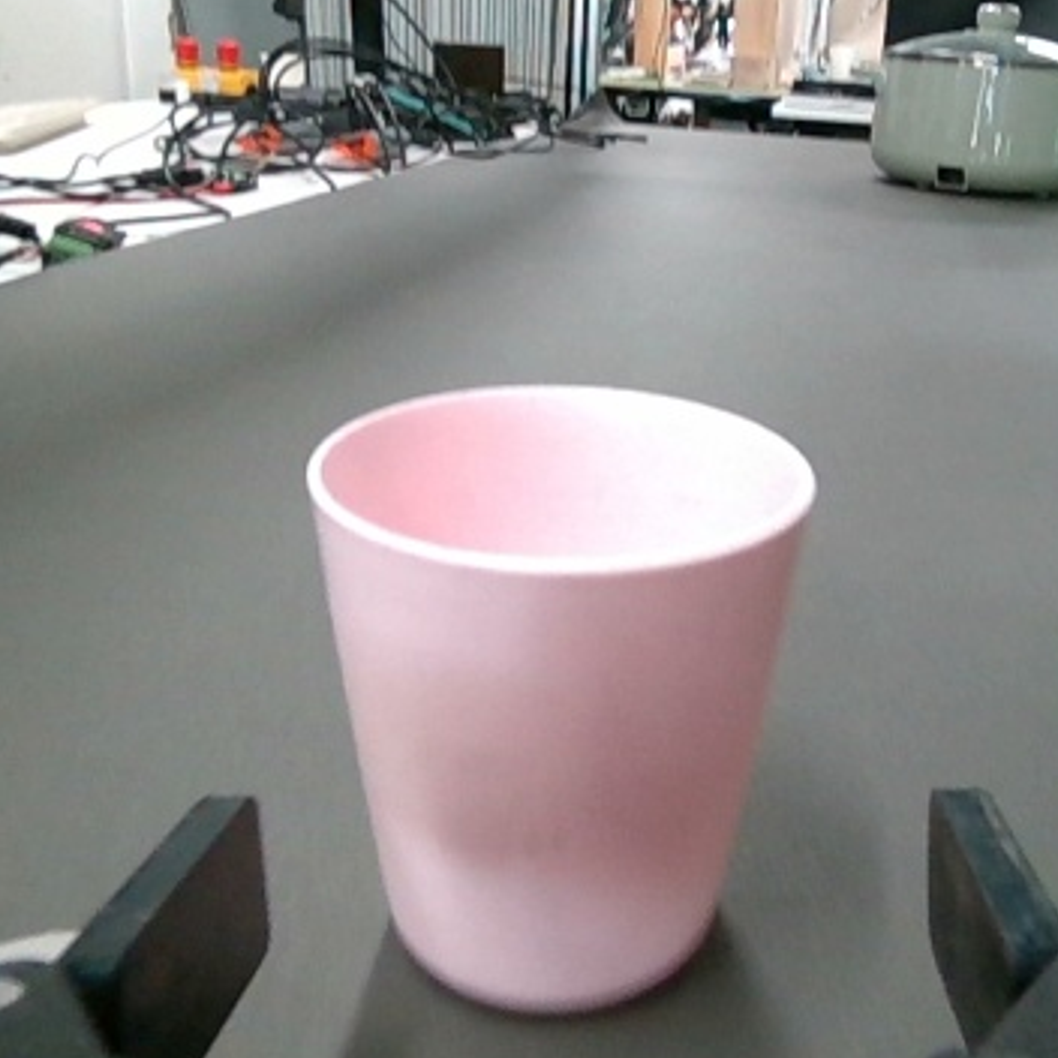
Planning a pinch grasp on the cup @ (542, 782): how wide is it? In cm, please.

Approx. 6.3cm.

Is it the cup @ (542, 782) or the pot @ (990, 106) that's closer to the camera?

The cup.

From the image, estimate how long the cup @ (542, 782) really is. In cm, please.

Approx. 10.3cm.

